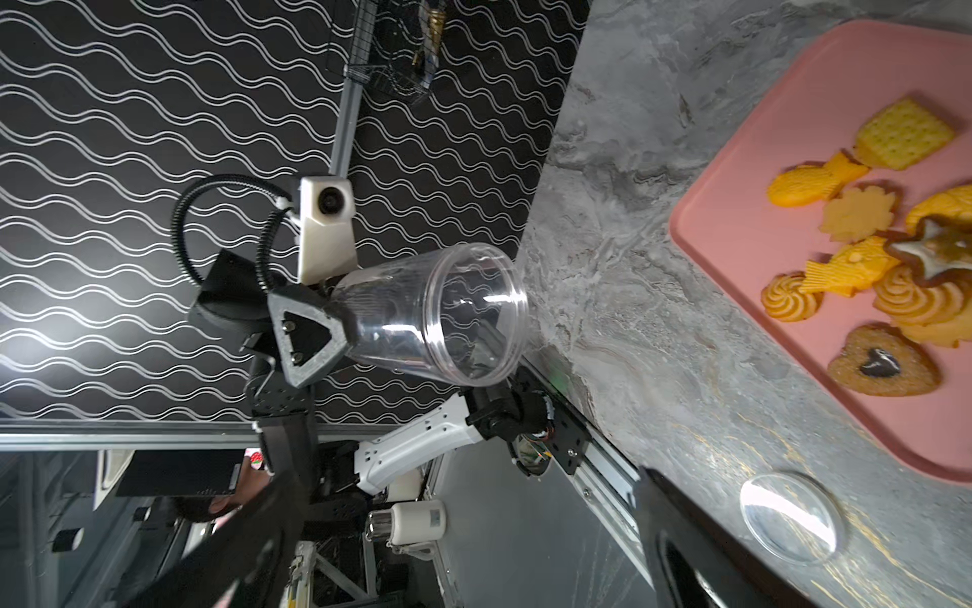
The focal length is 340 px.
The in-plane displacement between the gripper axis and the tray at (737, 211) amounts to 281 millimetres to the right and 3 millimetres up.
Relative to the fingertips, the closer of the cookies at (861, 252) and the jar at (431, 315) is the jar.
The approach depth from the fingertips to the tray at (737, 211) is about 301 millimetres.
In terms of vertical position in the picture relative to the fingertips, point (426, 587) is further down.
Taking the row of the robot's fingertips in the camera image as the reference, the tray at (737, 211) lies above it.
